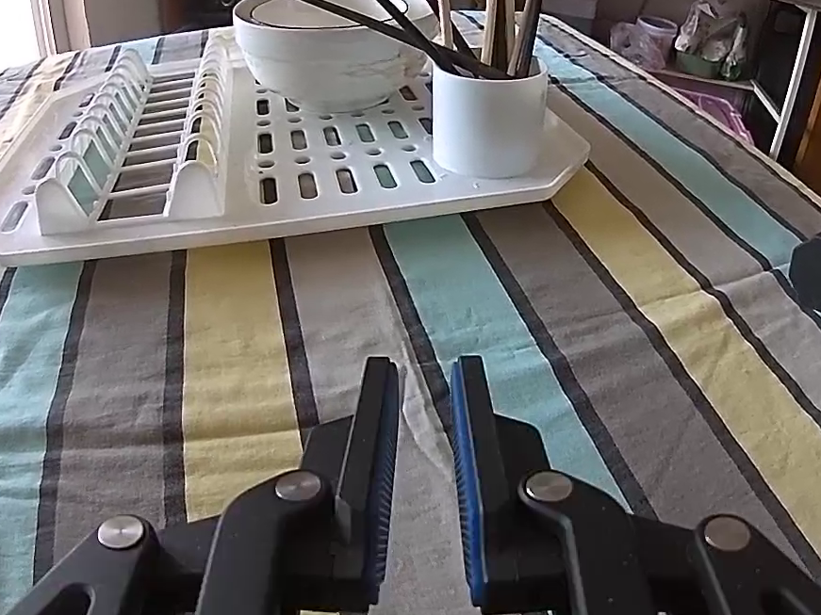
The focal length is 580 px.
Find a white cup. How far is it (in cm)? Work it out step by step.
Position in the image: (485, 123)
Edges: (433, 120), (545, 119)
Span in the image = √((545 - 433)² + (120 - 119)²) = 112 px
Real span ≈ 6.4 cm
Depth = focal length × real span / span in the image = 580 × 6.4 / 112 = 33.1 cm
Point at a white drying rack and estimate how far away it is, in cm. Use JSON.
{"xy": [140, 157], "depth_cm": 35.4}
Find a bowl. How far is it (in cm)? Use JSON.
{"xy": [329, 64], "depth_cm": 35.9}
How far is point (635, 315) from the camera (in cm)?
26.0
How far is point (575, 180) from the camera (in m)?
0.363
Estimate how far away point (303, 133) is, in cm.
39.0
